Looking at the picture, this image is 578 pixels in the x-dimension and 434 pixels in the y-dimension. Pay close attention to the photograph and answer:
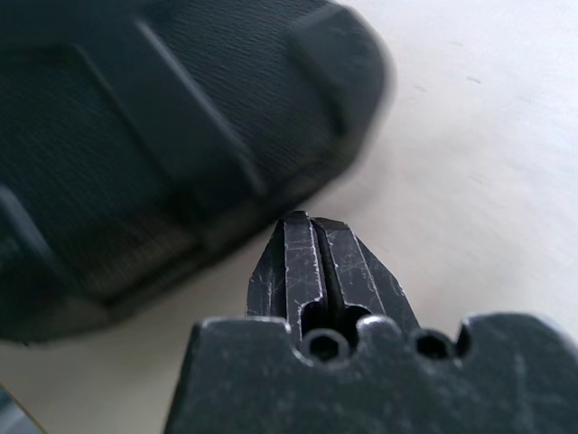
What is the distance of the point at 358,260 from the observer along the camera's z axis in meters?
0.073

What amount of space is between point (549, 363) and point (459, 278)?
0.064 m

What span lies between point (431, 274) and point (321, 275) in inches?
2.20

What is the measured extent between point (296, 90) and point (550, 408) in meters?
0.070

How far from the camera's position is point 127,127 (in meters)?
0.069

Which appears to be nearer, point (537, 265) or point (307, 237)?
point (307, 237)

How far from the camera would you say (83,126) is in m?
0.067

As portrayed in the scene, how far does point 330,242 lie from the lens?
77mm

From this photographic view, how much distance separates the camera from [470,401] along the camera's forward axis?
4.3 cm

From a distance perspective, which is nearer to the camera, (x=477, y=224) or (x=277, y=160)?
(x=277, y=160)

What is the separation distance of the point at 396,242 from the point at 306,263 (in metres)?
0.051

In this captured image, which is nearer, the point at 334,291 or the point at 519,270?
the point at 334,291

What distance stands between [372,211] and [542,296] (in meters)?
0.058

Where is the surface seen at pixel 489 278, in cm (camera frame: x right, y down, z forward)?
(6.3, 1.9, 10.9)

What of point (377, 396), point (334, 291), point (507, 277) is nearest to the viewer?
point (377, 396)

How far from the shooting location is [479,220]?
4.54 inches

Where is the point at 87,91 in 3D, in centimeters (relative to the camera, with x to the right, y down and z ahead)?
(-3.8, -2.4, 6.7)

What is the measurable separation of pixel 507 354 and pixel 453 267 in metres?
0.065

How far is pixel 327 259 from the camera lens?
0.244ft

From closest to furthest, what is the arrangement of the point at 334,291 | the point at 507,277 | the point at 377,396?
the point at 377,396
the point at 334,291
the point at 507,277

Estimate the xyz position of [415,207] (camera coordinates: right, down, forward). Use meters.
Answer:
(0.043, -0.003, 0.117)

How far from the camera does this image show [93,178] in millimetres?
67

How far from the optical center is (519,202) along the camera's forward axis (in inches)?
4.64
